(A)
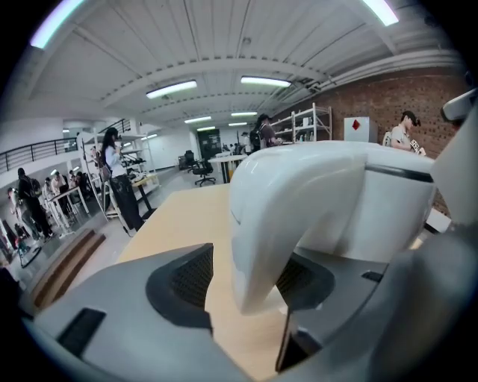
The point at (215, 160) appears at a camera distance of 2.48 m.
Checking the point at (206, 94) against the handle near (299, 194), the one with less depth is the handle near (299, 194).
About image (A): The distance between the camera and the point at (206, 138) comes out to 5.10 m.
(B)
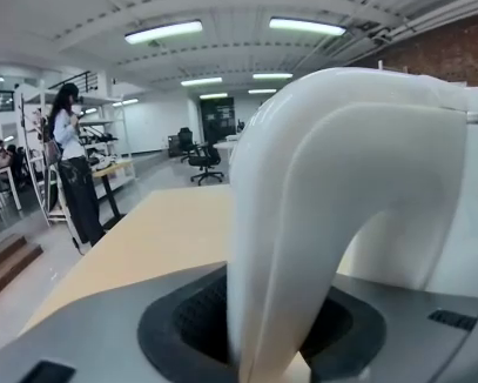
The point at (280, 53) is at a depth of 3.67 m.
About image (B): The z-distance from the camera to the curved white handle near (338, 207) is 0.04 m.
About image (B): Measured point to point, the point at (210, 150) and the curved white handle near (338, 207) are 3.36 m apart.
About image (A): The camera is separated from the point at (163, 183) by 3.94 m.
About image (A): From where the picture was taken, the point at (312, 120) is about 2.43 m away.
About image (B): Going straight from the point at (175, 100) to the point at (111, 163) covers 3.51 m.
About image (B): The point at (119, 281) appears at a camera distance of 0.32 m.
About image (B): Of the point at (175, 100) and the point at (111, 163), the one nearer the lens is the point at (111, 163).
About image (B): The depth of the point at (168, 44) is 2.82 m.
